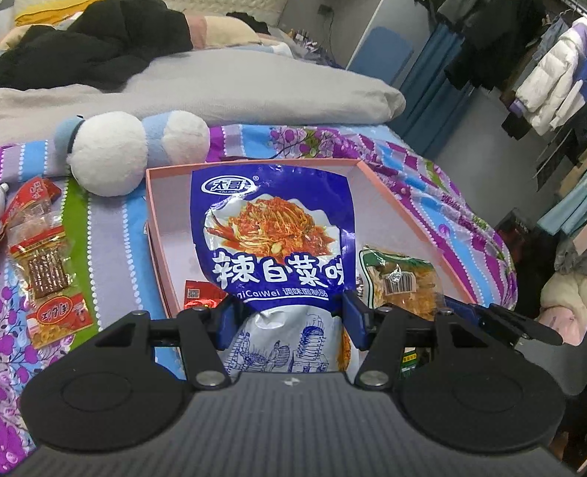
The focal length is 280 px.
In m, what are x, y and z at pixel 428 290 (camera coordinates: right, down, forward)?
(0.114, 0.045, 0.213)

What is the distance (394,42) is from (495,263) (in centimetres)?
152.1

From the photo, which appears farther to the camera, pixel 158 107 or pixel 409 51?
pixel 409 51

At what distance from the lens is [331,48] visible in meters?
1.742

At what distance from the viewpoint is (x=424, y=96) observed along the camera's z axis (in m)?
2.002

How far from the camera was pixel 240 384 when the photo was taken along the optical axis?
0.059 m

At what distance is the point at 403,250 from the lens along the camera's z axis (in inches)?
16.39

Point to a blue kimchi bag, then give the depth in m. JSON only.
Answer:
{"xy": [273, 236], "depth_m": 0.155}

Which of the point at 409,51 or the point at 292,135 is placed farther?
the point at 409,51

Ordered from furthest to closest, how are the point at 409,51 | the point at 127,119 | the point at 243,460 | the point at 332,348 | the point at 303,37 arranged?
the point at 303,37 > the point at 409,51 > the point at 127,119 > the point at 332,348 > the point at 243,460

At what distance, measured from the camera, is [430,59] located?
5.996 ft

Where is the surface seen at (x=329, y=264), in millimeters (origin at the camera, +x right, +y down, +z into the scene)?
(20, 15, 157)

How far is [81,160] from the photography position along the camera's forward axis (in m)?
0.300

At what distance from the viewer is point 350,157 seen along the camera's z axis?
619 mm

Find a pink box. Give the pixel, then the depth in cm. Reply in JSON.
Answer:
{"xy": [385, 211], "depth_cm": 43.2}

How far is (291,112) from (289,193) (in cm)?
54.3

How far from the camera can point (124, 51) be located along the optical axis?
20.04 inches

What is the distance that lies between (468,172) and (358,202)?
2.132 metres

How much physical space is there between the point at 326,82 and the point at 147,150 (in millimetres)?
682
